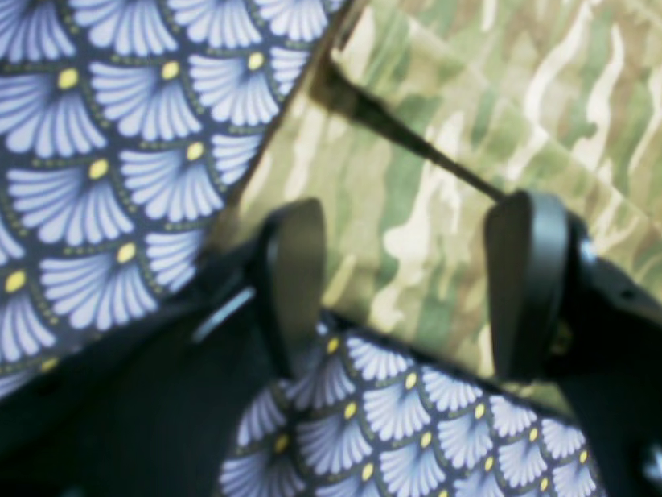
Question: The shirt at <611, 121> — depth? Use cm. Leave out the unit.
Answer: 21.2

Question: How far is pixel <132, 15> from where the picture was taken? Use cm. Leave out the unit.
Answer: 15.7

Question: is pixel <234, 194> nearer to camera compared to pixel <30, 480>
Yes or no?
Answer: No

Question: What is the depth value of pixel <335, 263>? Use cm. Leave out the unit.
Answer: 16.8

